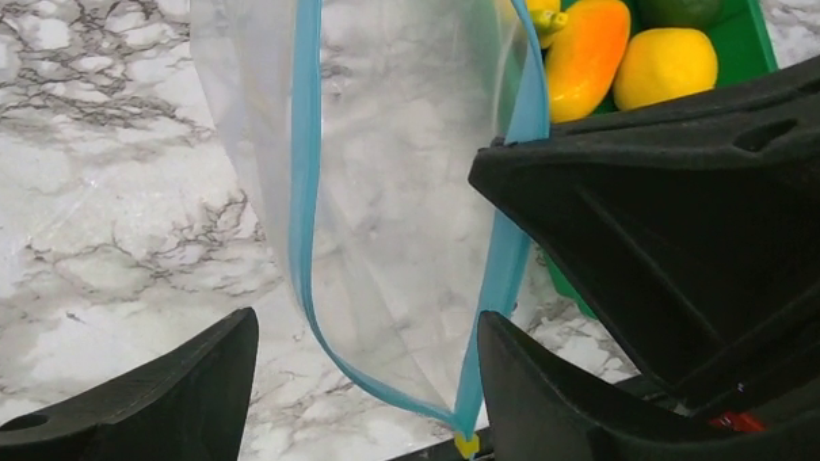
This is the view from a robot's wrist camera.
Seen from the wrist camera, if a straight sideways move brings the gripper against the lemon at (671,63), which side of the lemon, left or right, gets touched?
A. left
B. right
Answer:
A
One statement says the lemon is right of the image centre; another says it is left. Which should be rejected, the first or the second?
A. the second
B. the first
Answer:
A
